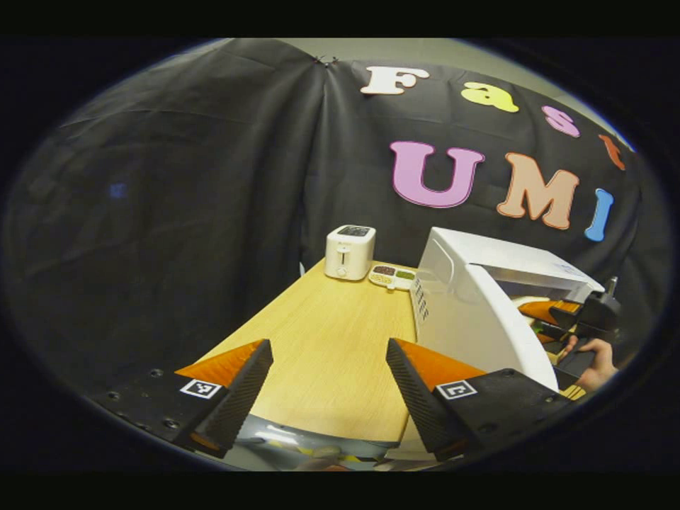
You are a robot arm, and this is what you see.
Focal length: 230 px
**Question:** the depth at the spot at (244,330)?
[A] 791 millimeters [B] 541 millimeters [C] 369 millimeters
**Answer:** C

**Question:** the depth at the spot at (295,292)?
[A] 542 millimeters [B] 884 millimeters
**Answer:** A

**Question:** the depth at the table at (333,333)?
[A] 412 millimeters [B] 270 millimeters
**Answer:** A

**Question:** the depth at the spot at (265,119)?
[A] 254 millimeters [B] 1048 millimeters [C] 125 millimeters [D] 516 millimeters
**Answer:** D

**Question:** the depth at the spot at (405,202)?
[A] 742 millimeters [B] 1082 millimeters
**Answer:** A

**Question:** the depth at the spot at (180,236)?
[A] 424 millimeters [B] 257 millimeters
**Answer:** A

